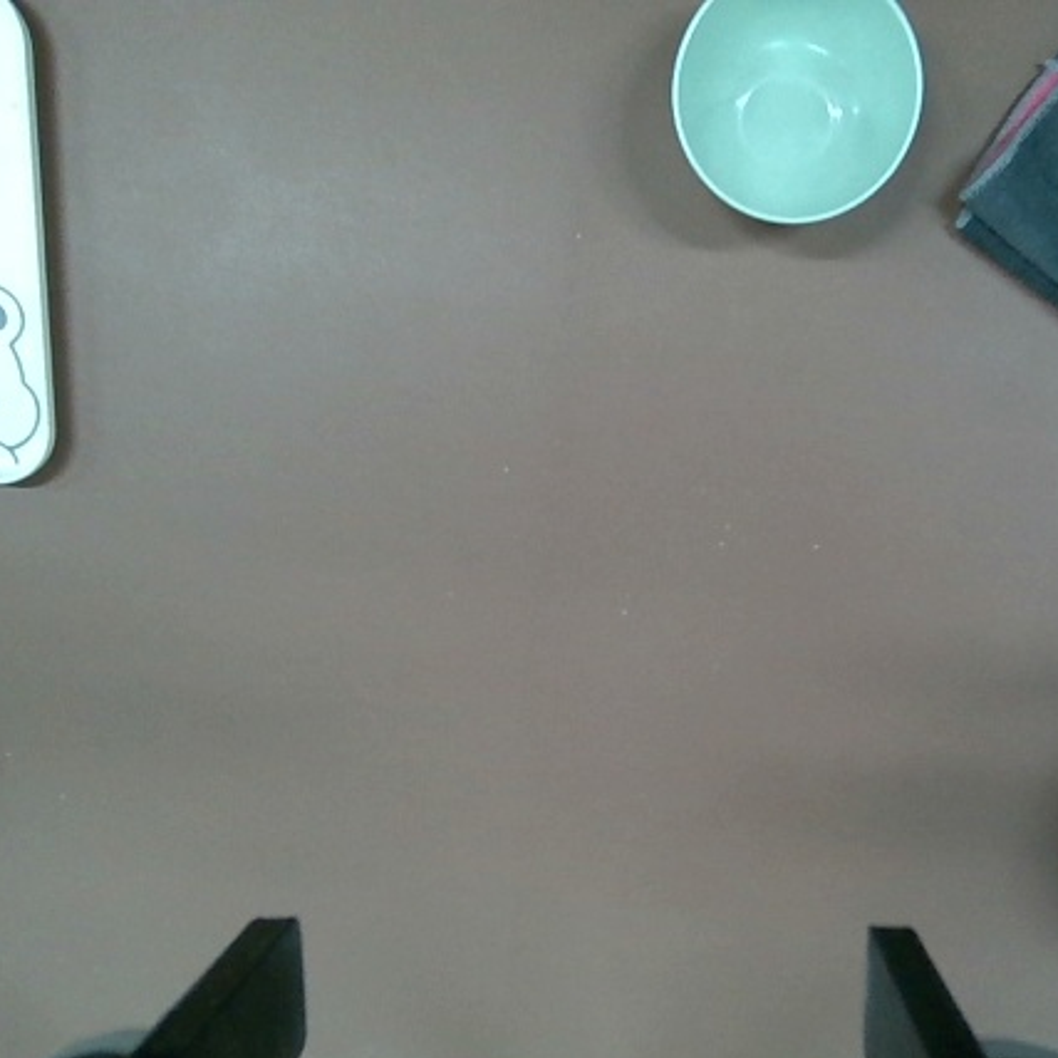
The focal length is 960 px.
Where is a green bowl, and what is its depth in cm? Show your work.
Pixel: (794, 92)
Edges: (675, 111), (920, 111)
Apparent span = 920 − 675 = 245 px
Real span ≈ 11.8 cm
Distance = focal length × real span / apparent span = 960 × 11.8 / 245 = 46.2 cm
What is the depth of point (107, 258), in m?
0.528
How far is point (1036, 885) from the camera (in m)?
0.588
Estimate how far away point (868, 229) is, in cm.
51.4
